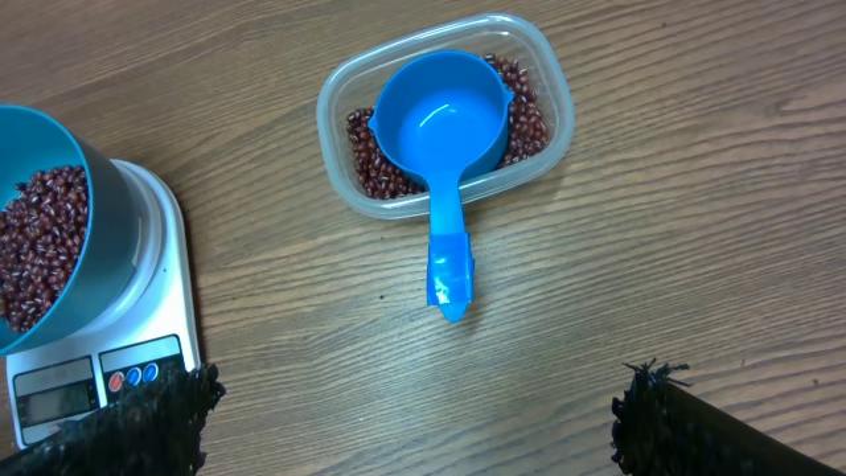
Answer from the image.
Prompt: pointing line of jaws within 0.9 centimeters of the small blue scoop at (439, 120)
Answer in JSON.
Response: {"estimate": false}

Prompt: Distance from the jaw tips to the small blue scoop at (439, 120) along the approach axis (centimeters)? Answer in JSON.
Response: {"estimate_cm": 25.1}

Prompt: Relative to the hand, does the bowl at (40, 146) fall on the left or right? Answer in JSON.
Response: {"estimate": "left"}

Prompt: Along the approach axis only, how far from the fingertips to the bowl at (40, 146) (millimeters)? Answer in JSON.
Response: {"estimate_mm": 241}

